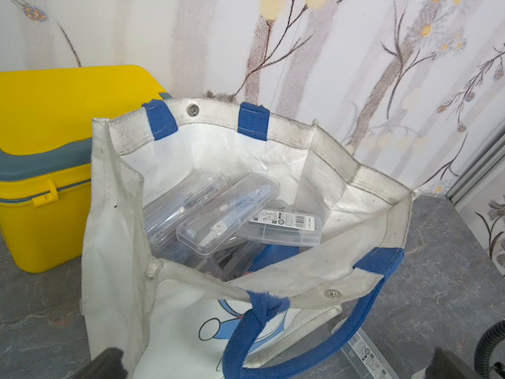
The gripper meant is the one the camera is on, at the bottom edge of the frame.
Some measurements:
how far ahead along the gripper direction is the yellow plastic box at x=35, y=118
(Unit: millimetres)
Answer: 230mm
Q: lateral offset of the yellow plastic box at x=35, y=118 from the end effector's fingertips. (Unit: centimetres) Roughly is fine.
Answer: 23cm left
